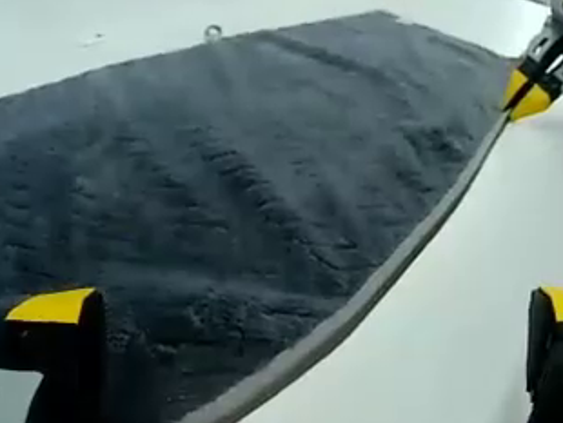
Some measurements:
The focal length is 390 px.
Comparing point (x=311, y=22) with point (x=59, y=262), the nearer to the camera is point (x=59, y=262).
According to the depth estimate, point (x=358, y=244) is 20 centimetres from the camera.
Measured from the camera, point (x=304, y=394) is 15 centimetres away.
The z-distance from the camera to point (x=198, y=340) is 15 centimetres.
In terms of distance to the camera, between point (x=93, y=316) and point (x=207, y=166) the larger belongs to point (x=207, y=166).
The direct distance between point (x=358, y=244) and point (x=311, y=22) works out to 43 centimetres.
